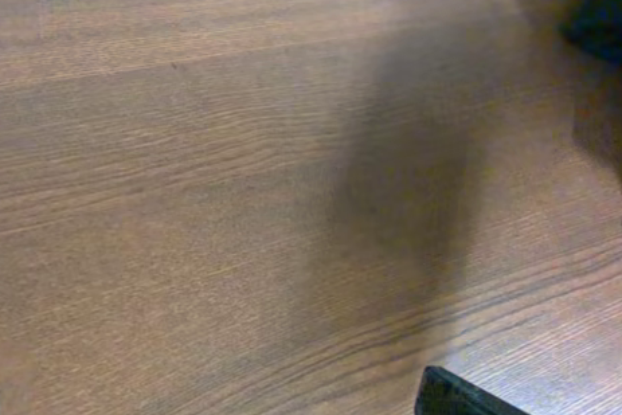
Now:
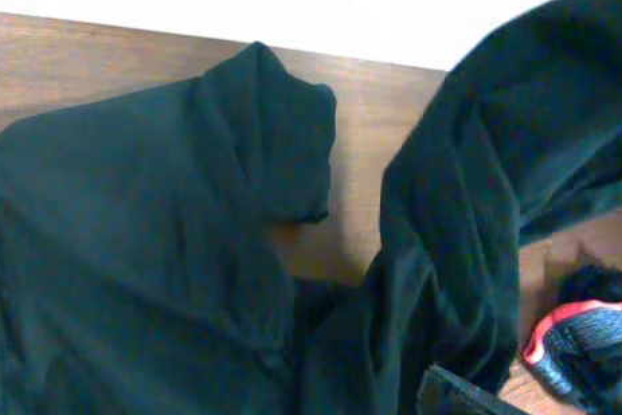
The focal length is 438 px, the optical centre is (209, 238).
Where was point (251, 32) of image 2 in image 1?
out of view
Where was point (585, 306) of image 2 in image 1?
out of view
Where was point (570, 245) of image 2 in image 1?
out of view
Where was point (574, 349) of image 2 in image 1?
out of view
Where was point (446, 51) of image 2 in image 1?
out of view
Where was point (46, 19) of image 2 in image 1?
out of view
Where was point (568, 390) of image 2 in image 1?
out of view
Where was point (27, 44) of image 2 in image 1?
out of view
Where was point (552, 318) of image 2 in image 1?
out of view
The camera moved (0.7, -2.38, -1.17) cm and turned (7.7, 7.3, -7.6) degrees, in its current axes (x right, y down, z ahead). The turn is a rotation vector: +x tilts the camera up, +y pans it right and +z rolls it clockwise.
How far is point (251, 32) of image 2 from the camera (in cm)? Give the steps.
In image 1: out of view, so can't triangulate
Depth ~ 47.2 cm
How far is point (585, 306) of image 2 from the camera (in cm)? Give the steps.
In image 1: out of view, so can't triangulate
Depth ~ 42.4 cm
